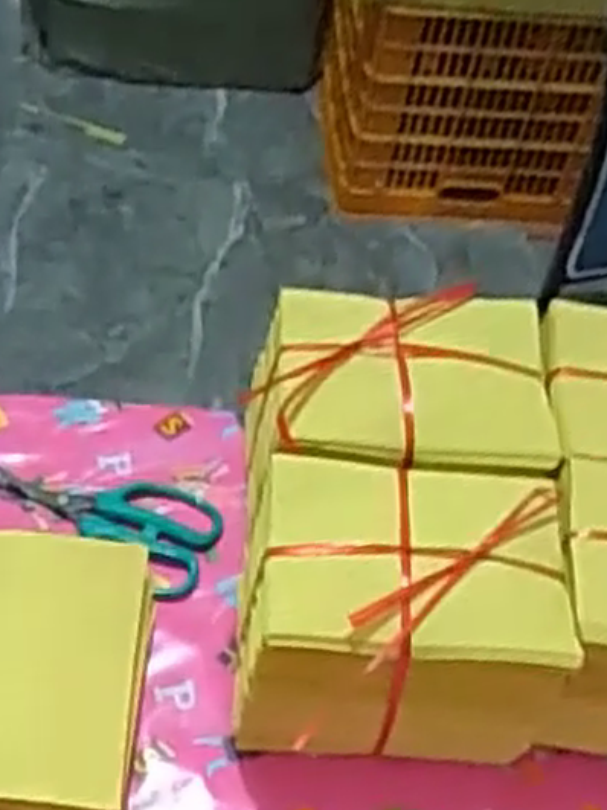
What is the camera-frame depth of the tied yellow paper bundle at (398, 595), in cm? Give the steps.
Opposite edges: (237, 642), (581, 644)
Actual span across the line of sight ~ 19.7 cm
Span in pixels = sqrt((581 - 237)**2 + (644 - 642)**2) = 344 px
Focal length ~ 1170 px
Depth = focal length * actual span / span in pixels = 1170 * 19.7 / 344 = 67.0 cm
